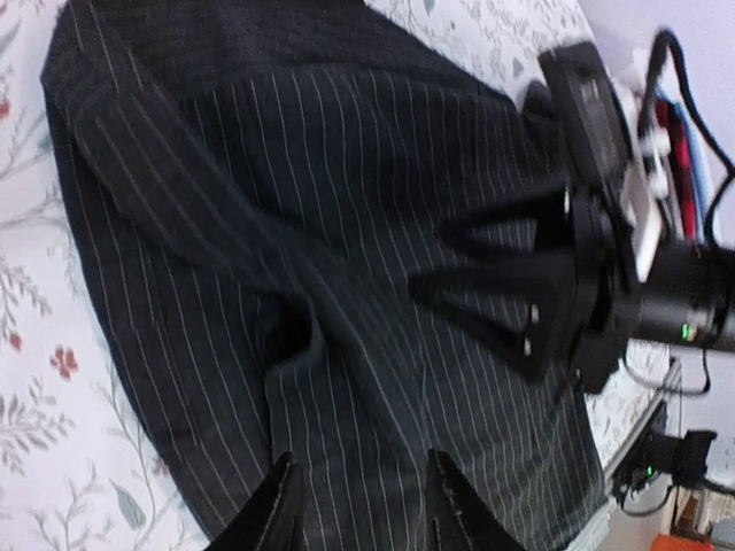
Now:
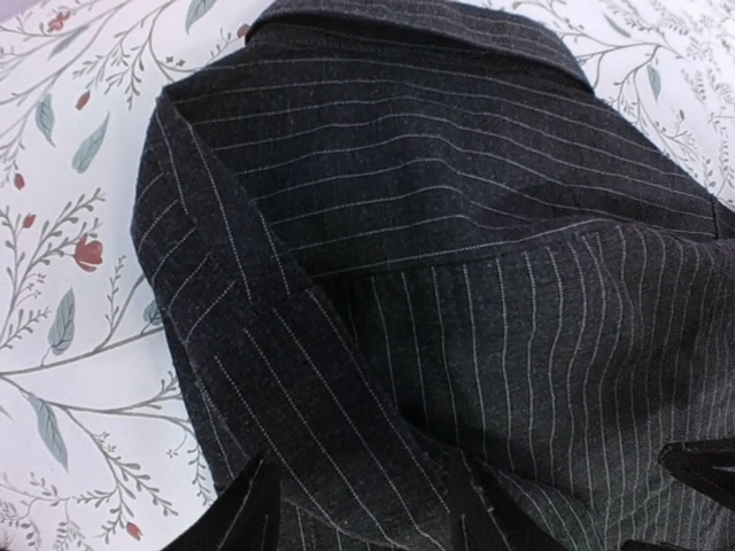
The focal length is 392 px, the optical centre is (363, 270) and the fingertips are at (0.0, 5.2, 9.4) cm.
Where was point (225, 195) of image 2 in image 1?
[105, 32]
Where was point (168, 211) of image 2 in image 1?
[68, 48]
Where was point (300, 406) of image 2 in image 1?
[147, 151]
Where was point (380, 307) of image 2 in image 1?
[200, 119]
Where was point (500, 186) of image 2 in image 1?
[283, 48]
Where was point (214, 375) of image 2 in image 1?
[94, 133]
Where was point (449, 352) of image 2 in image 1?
[246, 143]
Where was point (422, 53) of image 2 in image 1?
out of view
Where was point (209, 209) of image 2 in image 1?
[92, 36]
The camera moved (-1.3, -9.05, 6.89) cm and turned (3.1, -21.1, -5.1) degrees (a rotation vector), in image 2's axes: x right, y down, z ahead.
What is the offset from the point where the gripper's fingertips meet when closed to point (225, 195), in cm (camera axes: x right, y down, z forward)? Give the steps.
Same point in image 1: (105, 32)
Lens distortion: too large to triangulate
Depth ~ 11.3 cm
Right of the camera ~ -4.2 cm
Down from the camera ~ -2.3 cm
Offset = (right, down, depth) - fingertips = (-4.2, -2.3, 11.3) - (0.0, 5.2, 9.4) = (-4.2, -7.5, 1.9) cm
Is that point where the fingertips would close? no
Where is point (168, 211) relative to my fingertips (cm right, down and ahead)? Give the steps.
Same point in image 1: (68, 48)
Lens distortion: too large to triangulate
Depth ~ 11.1 cm
Right of the camera ~ -6.1 cm
Down from the camera ~ -1.8 cm
Offset = (right, down, depth) - fingertips = (-6.1, -1.8, 11.1) - (0.0, 5.2, 9.4) = (-6.1, -7.0, 1.7) cm
Is that point where the fingertips would close? no
